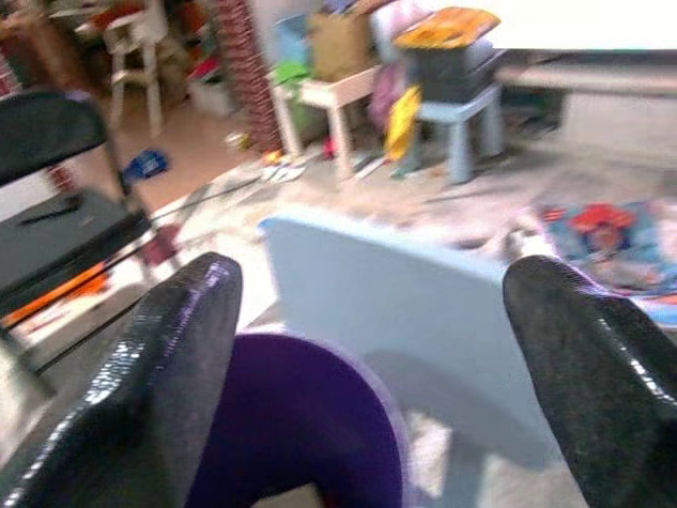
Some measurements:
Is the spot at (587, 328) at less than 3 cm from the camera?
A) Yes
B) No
B) No
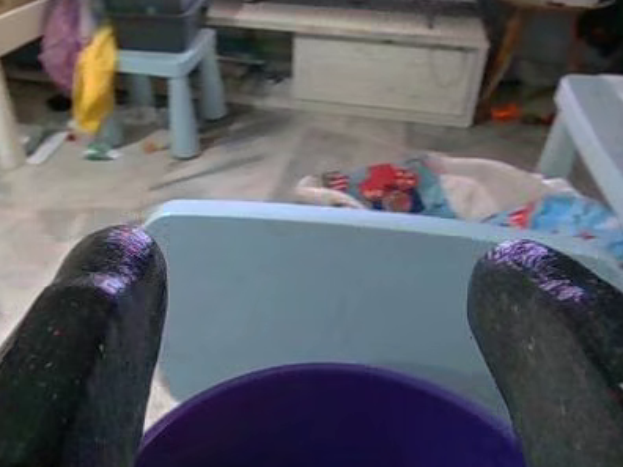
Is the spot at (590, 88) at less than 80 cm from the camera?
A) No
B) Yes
A) No
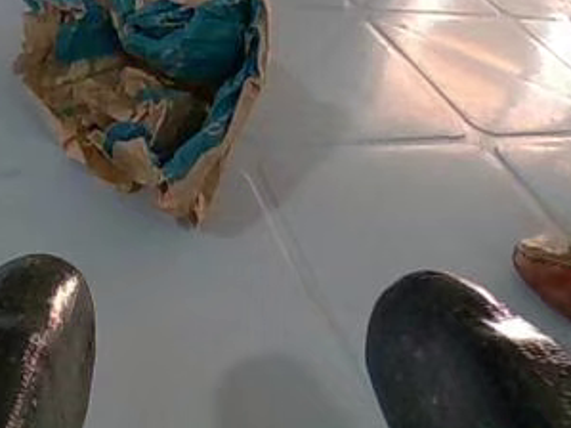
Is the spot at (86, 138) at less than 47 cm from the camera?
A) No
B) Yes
B) Yes
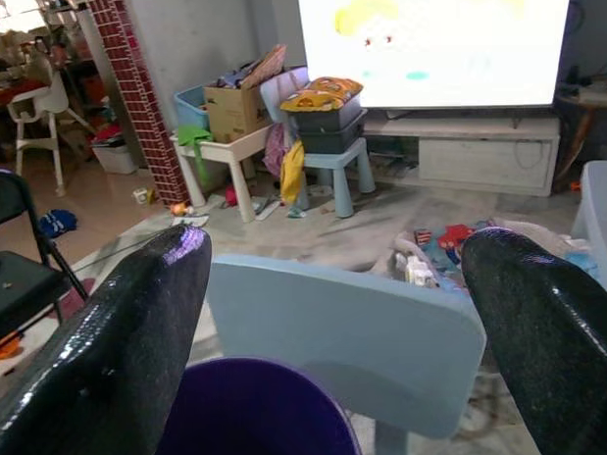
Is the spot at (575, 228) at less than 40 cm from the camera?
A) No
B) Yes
A) No
